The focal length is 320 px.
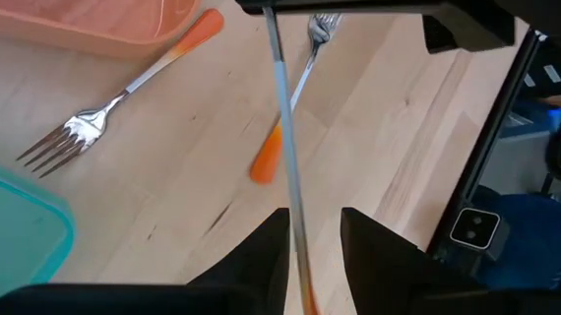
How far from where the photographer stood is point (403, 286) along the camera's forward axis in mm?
60

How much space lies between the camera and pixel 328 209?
0.303 metres

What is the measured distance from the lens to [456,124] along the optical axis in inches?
14.95

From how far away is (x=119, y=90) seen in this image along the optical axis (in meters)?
0.228

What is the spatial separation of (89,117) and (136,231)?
8.7 cm

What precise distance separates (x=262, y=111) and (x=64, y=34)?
0.475 ft

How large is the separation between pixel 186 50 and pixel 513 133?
3.332ft

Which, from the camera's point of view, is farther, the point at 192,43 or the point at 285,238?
the point at 192,43

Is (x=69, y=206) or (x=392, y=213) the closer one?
(x=69, y=206)

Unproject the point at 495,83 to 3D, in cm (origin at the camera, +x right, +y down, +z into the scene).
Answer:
(28.1, -9.7, 41.2)

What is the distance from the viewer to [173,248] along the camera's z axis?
0.244 meters

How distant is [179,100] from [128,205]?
86mm

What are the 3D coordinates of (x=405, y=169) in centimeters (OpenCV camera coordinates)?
(13.7, 1.4, 34.5)

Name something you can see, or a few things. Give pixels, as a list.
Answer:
- orange-handled utensil (283, 132)

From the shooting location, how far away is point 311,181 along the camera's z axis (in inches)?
11.60

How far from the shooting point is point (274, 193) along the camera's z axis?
0.279 m

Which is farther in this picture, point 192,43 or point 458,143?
point 458,143

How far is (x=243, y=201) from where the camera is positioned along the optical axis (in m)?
0.267
